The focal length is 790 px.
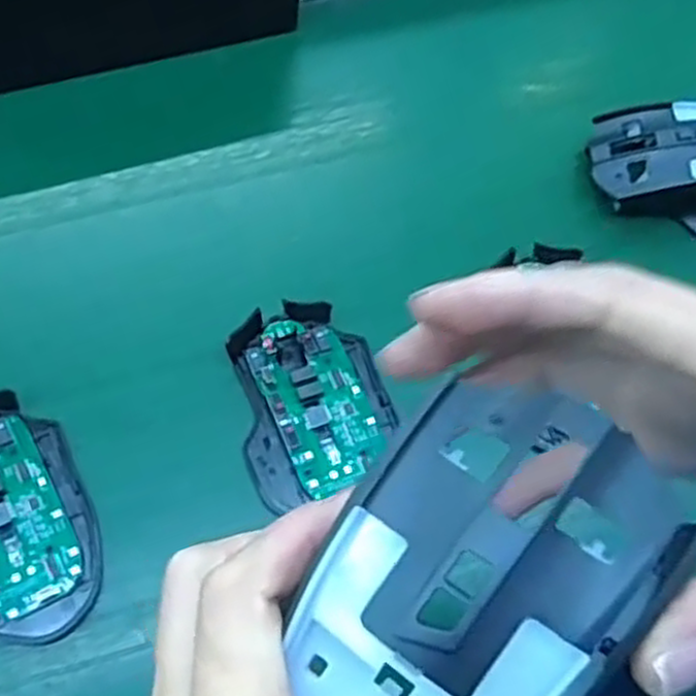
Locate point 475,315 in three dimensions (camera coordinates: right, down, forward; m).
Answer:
(0.028, -0.007, 0.186)

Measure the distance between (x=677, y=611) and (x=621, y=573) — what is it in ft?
0.038

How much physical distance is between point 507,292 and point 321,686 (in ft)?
0.312

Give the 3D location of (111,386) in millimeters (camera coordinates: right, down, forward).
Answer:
(-117, 20, 380)

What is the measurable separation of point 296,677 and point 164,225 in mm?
311

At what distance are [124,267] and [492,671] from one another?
314 mm

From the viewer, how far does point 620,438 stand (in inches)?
6.71

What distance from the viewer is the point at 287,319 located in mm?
399

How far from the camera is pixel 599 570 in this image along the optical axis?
157 mm

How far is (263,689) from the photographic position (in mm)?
153

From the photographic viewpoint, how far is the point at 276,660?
0.157 metres

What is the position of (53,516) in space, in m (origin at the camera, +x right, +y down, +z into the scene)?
(-0.134, 0.076, 0.341)

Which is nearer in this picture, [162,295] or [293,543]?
[293,543]

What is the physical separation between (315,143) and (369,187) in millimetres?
41

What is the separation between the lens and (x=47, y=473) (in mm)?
351

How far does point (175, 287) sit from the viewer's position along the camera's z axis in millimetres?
409

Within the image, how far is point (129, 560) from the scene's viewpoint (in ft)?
1.128

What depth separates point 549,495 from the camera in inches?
6.33

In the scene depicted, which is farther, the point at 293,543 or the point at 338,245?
the point at 338,245

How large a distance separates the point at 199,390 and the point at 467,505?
245 mm
